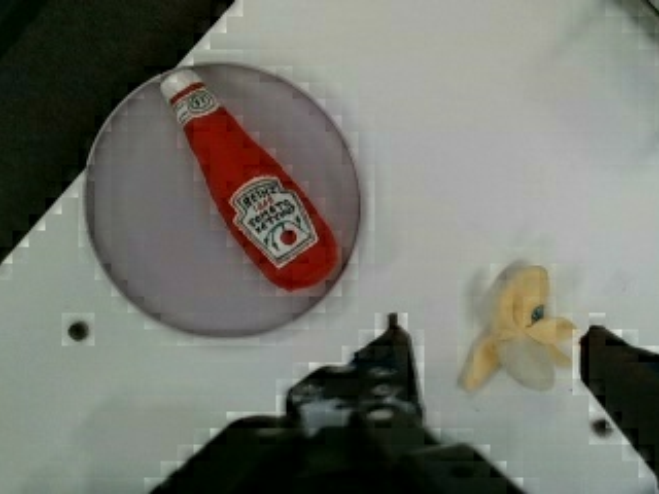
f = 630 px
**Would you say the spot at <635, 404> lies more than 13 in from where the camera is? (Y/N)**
N

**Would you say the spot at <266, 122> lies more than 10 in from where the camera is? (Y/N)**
Y

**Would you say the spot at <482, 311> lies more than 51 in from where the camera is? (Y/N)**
N

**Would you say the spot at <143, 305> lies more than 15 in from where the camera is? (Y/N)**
Y

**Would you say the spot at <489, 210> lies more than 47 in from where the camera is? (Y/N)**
N

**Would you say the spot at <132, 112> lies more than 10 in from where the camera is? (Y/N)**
Y

